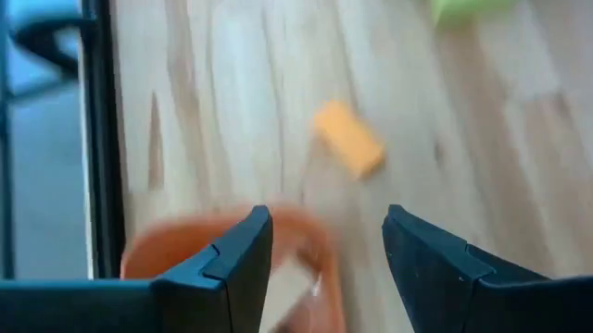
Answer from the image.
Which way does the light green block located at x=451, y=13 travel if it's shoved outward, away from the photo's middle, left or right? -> right
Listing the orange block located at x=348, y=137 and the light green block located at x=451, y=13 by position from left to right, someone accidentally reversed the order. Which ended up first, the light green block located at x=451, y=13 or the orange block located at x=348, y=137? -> the light green block
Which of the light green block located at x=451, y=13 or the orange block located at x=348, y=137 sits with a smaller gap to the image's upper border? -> the light green block
